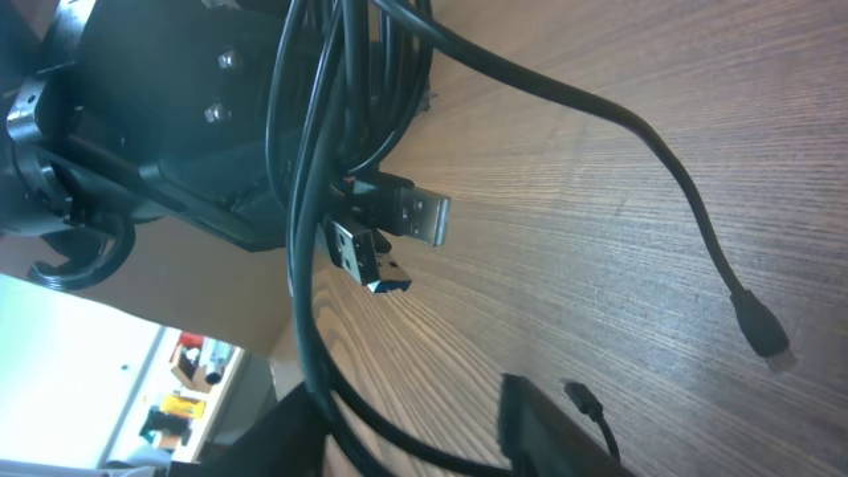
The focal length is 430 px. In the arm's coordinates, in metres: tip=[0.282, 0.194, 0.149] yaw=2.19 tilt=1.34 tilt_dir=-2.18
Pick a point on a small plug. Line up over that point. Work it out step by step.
Small plug: at (761, 325)
Spot straight below the gripper: below the picture
Offset right in the picture ~ 0.030 m
Offset up in the picture ~ 0.059 m
Picture right, in the arm's axes = (cos(yaw), sin(yaw)) = (cos(2.19), sin(2.19)) = (-0.580, 0.814)
Picture up, in the arm's axes = (-sin(yaw), cos(yaw)) = (-0.814, -0.580)
Move = offset right * picture right + offset up * picture up = 0.030 * (-0.580, 0.814) + 0.059 * (-0.814, -0.580) = (-0.065, -0.010) m
Goal = tip + move = (0.282, 0.194) + (-0.065, -0.010) = (0.217, 0.184) m
Length of the move = sqrt((-0.065)**2 + (-0.010)**2) = 0.066 m
Lined up to begin with (within 0.02 m)? 0.066 >= 0.02, so no
